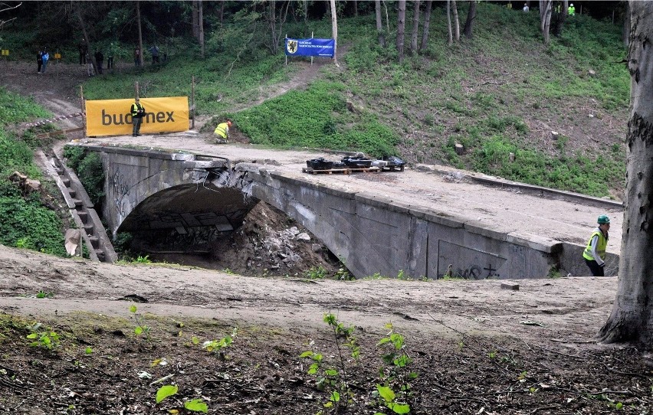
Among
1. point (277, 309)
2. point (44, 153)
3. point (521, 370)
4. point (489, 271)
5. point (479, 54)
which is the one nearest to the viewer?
point (521, 370)

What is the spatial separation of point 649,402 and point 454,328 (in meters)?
1.91

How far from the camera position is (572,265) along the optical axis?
38.7 feet

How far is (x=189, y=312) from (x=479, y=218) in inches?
345

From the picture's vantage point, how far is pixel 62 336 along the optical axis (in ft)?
16.9

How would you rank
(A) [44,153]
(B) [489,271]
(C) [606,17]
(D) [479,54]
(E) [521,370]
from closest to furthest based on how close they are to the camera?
(E) [521,370] → (B) [489,271] → (A) [44,153] → (D) [479,54] → (C) [606,17]

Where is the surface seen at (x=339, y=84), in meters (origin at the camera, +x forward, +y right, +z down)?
(35.44, 0.65, -5.94)

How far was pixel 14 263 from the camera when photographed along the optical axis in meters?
8.27

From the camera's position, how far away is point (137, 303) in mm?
6770

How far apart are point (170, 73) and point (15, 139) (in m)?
13.5

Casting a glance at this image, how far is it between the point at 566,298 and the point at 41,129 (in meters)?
24.8

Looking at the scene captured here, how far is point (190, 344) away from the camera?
5402 millimetres

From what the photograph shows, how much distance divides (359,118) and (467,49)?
39.1 ft

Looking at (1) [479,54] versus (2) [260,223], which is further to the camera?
(1) [479,54]

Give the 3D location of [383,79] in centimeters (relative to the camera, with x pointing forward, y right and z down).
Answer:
(3728, 290, -653)

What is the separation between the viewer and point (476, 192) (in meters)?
17.9

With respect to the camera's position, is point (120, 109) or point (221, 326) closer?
point (221, 326)

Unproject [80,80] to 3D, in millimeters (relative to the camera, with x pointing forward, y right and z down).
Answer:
(39625, -13312, -6894)

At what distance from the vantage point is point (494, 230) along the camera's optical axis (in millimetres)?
12664

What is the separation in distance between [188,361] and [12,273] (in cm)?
367

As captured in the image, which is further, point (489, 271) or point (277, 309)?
point (489, 271)

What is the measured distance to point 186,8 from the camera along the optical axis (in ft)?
145

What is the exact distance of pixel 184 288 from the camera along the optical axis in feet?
27.3
